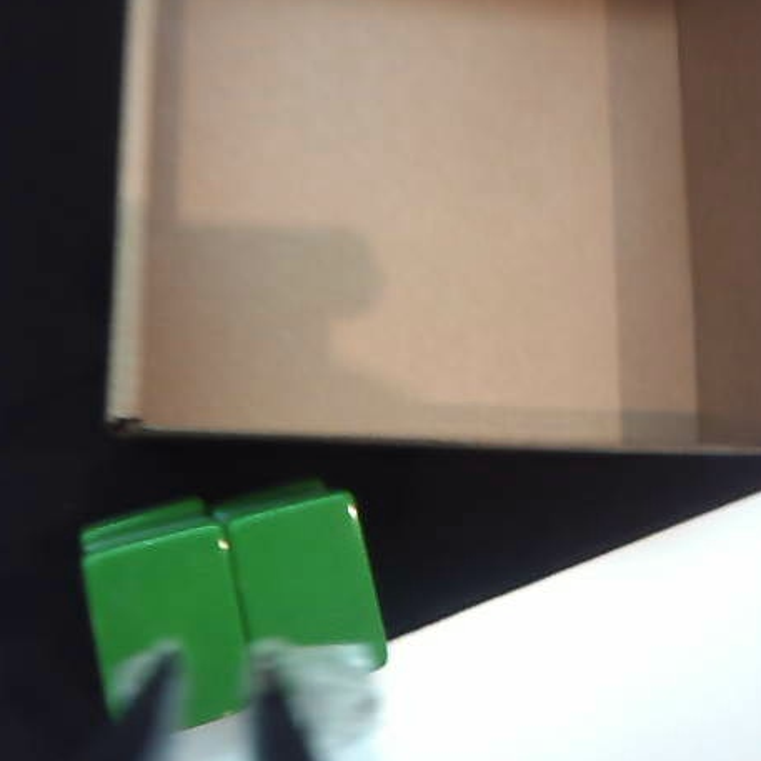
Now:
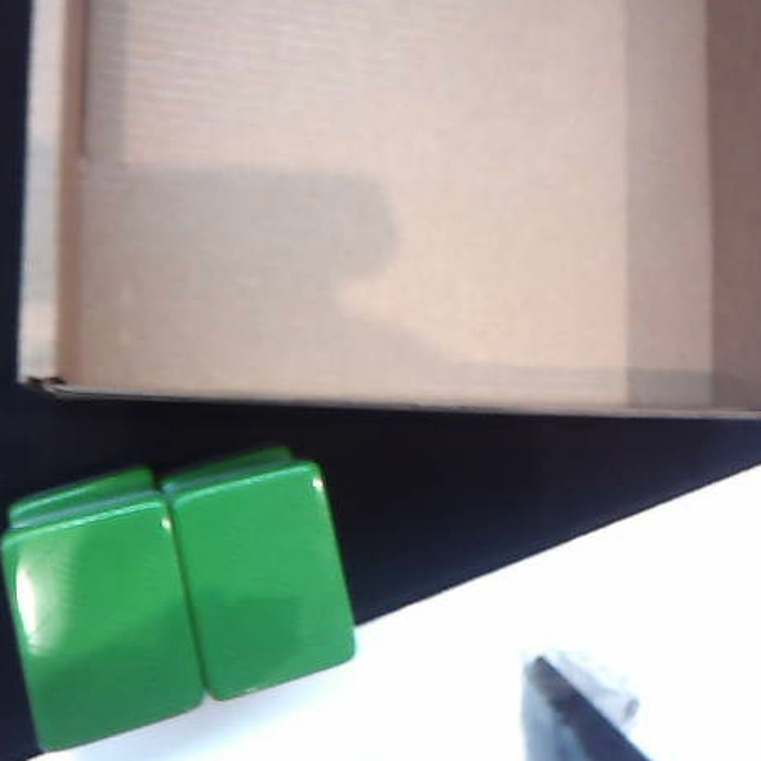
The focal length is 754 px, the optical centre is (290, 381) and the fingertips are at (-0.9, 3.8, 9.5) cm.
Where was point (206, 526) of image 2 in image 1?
[256, 547]
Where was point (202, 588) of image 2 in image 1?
[253, 603]
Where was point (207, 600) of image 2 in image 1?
[258, 613]
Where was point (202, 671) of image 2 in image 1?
[254, 676]
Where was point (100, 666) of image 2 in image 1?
[168, 669]
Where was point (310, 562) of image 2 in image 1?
[347, 580]
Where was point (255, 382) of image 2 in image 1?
[290, 421]
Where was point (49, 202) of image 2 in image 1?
[135, 270]
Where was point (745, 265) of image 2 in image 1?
[722, 317]
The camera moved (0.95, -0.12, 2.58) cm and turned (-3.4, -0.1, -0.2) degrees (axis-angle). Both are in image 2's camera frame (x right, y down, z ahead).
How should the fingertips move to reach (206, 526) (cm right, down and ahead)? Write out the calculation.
Same point in image 1: (256, 547)
Lens distortion: small
With the camera's turn undone = (256, 547) rotated by (3.4, 0.1, 0.2) degrees = (257, 501)
Shift in x = 257 - 206 = 51 px
Pixels from centre = 257 - 290 = -33 px
Depth = (focal length × move right - pixels from centre × move ahead) / shift = (754 × 0.95 - (-33) × 2.58) / 51 = (716.3 - (-85.14)) / 51 = 801.44 / 51 = 15.7 cm
Right of the camera = (x - centre x) × depth / focal length = (206 - 290) × 15.7 / 754 = -1.7 cm
Down from the camera = (y - centre y) × depth / focal length = (526 - 381) × 15.7 / 754 = 3.0 cm
From the fingertips = (right, down, depth) - fingertips = (-1.7, 3.0, 15.7) - (-0.9, 3.8, 9.5) = (-0.8, -0.8, 6.2) cm
If I closed now, would that point be between the fingertips? no
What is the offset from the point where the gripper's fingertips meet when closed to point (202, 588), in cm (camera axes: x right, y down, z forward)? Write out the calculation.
Same point in image 1: (253, 603)
Lens distortion: small
With the camera's turn undone = (253, 603) rotated by (3.4, 0.1, 0.2) degrees = (254, 555)
Shift in x = 254 - 202 = 52 px
Pixels from centre = 254 - 290 = -36 px
Depth = (focal length × move right - pixels from centre × move ahead) / shift = (754 × 0.95 - (-36) × 2.58) / 52 = (716.3 - (-92.88)) / 52 = 809.18 / 52 = 15.6 cm
Right of the camera = (x - centre x) × depth / focal length = (202 - 290) × 15.6 / 754 = -1.8 cm
Down from the camera = (y - centre y) × depth / focal length = (588 - 381) × 15.6 / 754 = 4.3 cm
From the fingertips = (right, down, depth) - fingertips = (-1.8, 4.3, 15.6) - (-0.9, 3.8, 9.5) = (-0.9, 0.5, 6.1) cm
If I closed now, would that point be between the fingertips? no
